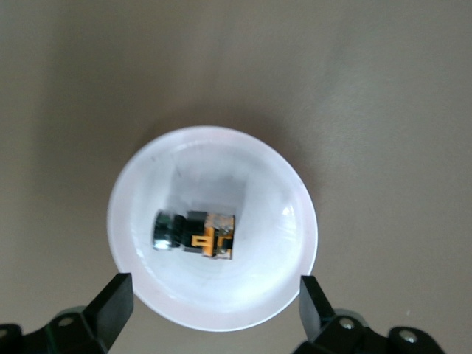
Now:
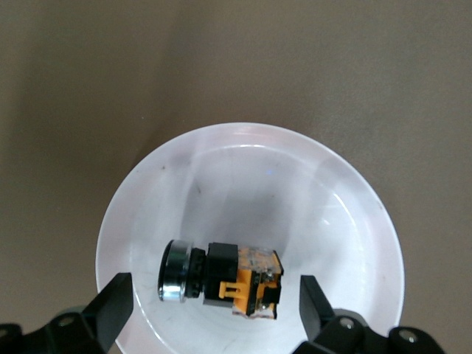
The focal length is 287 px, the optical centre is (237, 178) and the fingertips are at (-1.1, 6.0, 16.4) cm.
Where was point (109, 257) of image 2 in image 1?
[117, 225]
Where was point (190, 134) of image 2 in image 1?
[170, 135]
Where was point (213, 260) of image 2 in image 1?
[188, 222]
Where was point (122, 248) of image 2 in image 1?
[126, 217]
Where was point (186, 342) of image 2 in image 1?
[176, 281]
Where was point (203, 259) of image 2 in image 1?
[181, 221]
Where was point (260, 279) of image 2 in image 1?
[219, 233]
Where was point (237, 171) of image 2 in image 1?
[206, 159]
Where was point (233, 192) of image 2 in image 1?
[204, 173]
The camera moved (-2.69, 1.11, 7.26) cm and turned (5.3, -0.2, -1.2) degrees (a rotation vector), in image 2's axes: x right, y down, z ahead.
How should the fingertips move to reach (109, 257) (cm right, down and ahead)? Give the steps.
Match in image 1: (117, 225)
Lens distortion: small
Corrected for the turn = (117, 225) rotated by (-5.3, 0.2, 1.2) degrees = (115, 250)
Shift in y = 250 - 257 = -7 px, too small to triangulate
Depth by eye ≈ 18.7 cm
Right of the camera ≈ -8.5 cm
Down from the camera ≈ 5.2 cm
From the fingertips = (right, down, depth) - fingertips = (-8.5, 5.2, 18.7) - (-1.1, 6.0, 16.4) = (-7.4, -0.8, 2.3) cm
Between the fingers? no
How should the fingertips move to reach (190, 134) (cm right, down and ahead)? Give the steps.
Match in image 1: (170, 135)
Lens distortion: small
Corrected for the turn = (170, 135) rotated by (-5.3, 0.2, 1.2) degrees = (172, 161)
Shift in y = 161 - 134 = 27 px
Pixels from centre = 161 - 178 = -17 px
Depth = (focal length × move down - pixels from centre × move ahead) / shift = (287 × 1.11 - (-17) × 7.26) / 27 = (318.57 - (-123.42)) / 27 = 441.99 / 27 = 16.4 cm
Right of the camera = (x - centre x) × depth / focal length = (190 - 237) × 16.4 / 287 = -2.7 cm
Down from the camera = (y - centre y) × depth / focal length = (134 - 178) × 16.4 / 287 = -2.5 cm
From the fingertips = (right, down, depth) - fingertips = (-2.7, -2.5, 16.4) - (-1.1, 6.0, 16.4) = (-1.6, -8.5, 0.0) cm
Between the fingers? no
